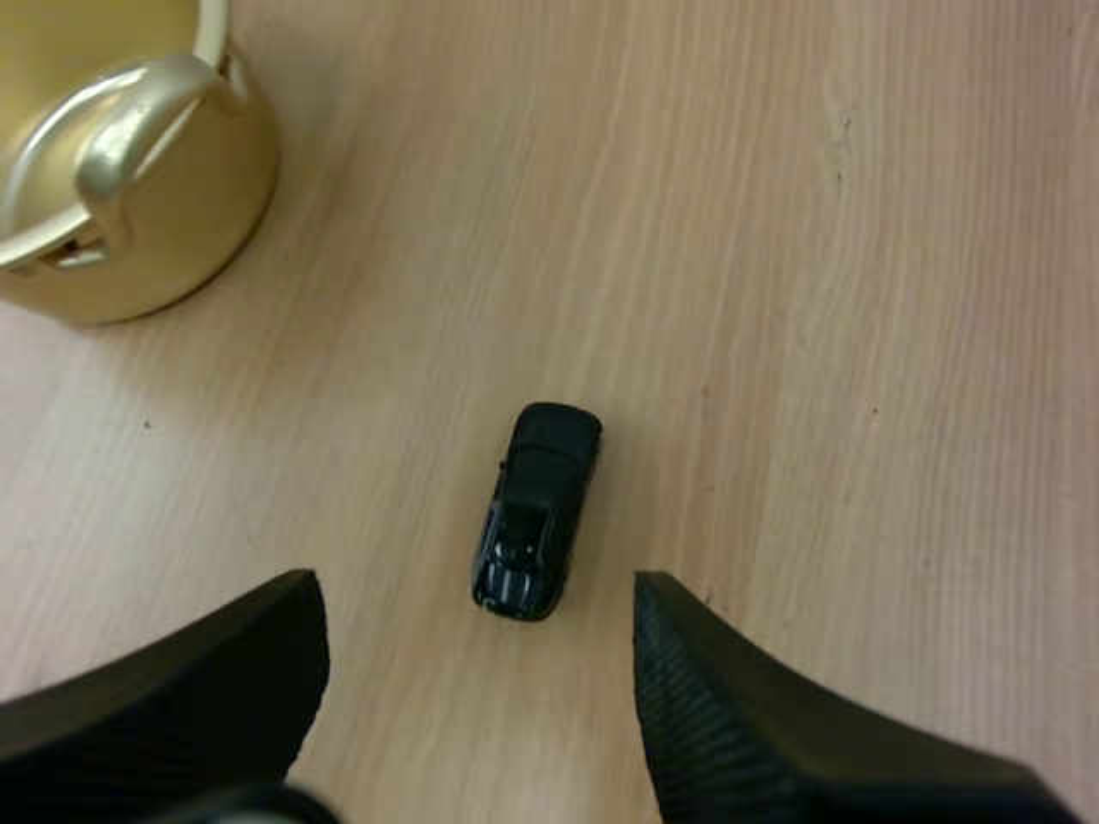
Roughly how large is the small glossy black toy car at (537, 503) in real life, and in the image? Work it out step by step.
Physical span ≈ 6.6 cm
Endpoints: (506, 617), (565, 405)
Apparent span = sqrt((565 - 506)^2 + (617 - 405)^2) = 220 px
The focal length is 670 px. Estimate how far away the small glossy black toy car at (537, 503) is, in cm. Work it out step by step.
Depth = focal length * physical span / apparent span = 670 * 6.6 / 220 = 20.1 cm
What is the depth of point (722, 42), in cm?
25.6
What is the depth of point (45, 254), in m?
0.194
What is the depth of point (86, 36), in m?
0.280
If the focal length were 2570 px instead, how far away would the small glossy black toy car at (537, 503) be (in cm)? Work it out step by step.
Depth = focal length * physical span / apparent span = 2570 * 6.6 / 220 = 77.1 cm
